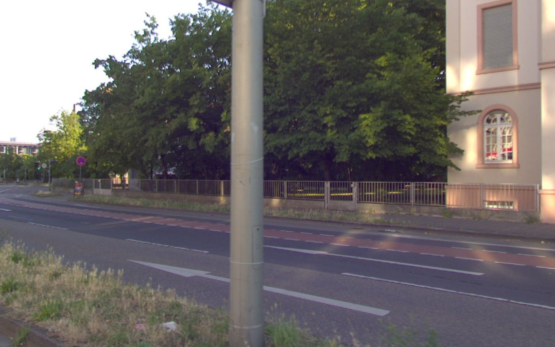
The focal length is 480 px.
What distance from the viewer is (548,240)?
41.1 feet

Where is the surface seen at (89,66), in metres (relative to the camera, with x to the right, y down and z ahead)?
(-12.22, -6.75, 30.61)

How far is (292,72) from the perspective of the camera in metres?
19.7

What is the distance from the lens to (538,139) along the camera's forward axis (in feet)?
62.1

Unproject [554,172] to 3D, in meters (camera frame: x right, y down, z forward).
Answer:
(8.28, -0.05, 15.23)

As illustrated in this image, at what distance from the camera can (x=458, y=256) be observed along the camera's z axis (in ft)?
31.8

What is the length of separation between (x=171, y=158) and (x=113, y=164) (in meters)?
7.13

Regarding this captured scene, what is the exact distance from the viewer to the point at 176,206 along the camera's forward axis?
24223 mm

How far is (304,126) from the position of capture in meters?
19.9

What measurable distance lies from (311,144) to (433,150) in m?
5.07

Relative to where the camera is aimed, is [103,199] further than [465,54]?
Yes

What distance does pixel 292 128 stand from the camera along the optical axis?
2151cm

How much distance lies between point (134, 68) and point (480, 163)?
19.5 m

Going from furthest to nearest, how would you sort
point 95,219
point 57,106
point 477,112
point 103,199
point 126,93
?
1. point 57,106
2. point 103,199
3. point 126,93
4. point 477,112
5. point 95,219

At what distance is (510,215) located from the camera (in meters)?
16.0

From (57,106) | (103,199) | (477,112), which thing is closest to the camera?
(477,112)

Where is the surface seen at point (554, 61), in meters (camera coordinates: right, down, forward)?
(8.26, -3.27, 15.14)

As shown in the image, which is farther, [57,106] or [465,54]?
[57,106]

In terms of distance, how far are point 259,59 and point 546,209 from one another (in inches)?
725

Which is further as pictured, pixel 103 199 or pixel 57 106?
pixel 57 106

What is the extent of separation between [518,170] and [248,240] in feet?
41.3

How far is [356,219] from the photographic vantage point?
16.6 meters

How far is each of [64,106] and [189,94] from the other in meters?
35.3
